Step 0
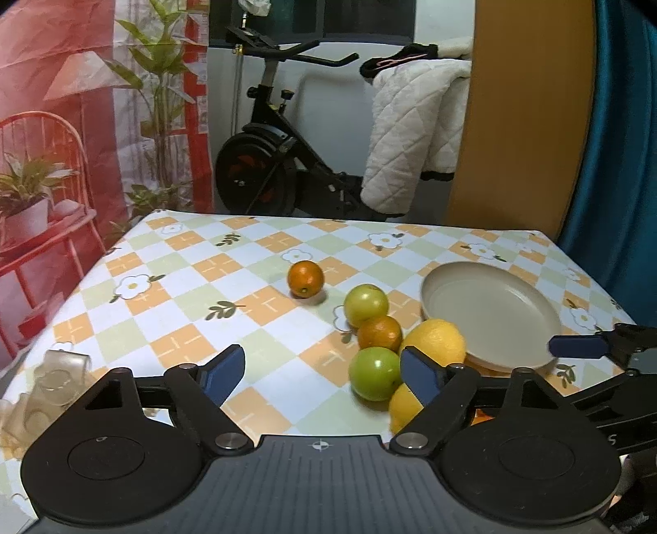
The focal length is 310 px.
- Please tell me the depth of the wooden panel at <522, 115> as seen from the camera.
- 20.2 in.
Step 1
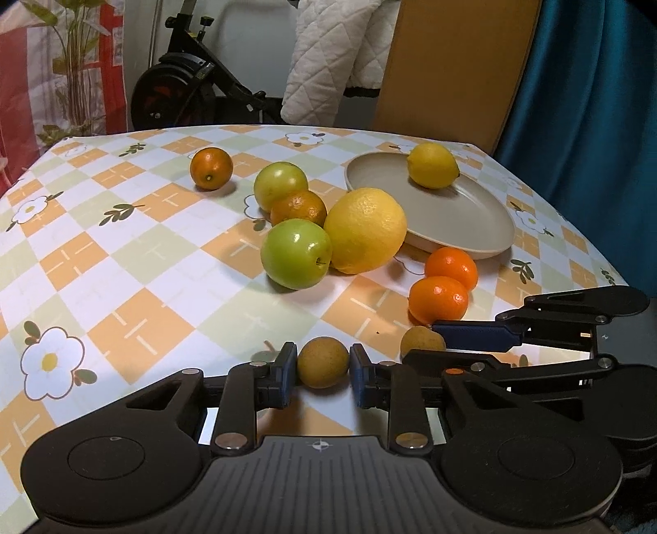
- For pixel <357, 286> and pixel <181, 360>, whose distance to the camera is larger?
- Pixel <357, 286>.
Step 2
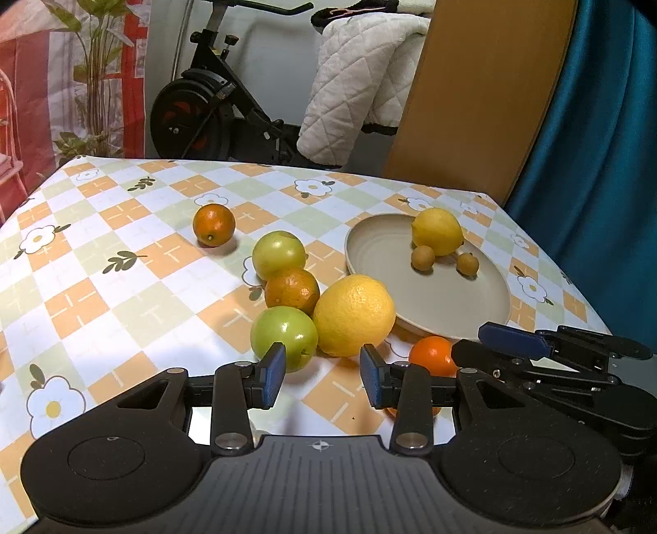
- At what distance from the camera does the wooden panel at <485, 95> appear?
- 20.1 in.
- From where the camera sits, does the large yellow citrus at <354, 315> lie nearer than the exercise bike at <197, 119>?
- Yes.
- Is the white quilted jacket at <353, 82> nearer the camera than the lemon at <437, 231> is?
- No.
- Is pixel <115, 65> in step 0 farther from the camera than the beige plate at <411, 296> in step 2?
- Yes.
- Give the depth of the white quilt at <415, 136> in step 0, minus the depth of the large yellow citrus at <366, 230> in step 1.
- 22.2 in.
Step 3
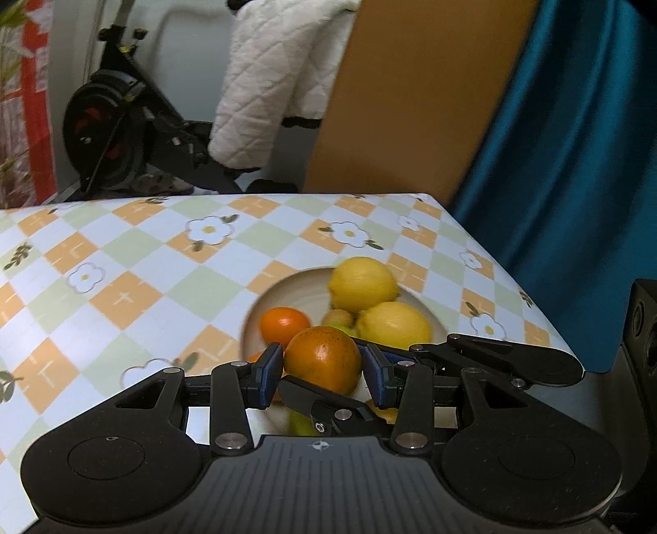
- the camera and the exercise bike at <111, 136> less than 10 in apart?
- No.
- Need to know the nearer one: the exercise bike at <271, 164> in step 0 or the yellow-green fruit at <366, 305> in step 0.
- The yellow-green fruit.
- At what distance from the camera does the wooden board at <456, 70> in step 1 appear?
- 20.7 in.
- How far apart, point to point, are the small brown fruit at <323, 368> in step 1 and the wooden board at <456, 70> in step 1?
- 27.7 in.
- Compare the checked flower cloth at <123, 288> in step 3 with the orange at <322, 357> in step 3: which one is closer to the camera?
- The orange.
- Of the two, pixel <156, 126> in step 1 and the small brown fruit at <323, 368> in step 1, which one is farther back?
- Pixel <156, 126> in step 1.
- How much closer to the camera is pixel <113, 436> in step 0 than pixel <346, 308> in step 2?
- 6.1 in.
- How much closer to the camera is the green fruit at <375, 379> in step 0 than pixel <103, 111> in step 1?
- 18.9 in.
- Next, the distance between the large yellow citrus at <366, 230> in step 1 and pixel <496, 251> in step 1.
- 5.0 in.
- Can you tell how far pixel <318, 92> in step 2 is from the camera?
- 29.4 in.
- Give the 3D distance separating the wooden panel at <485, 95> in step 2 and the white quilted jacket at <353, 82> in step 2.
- 13.4 in.
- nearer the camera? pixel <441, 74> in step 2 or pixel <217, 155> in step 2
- Pixel <441, 74> in step 2.
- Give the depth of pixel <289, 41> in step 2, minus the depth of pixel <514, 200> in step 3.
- 20.2 in.
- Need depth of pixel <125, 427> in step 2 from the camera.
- 2.2 in.
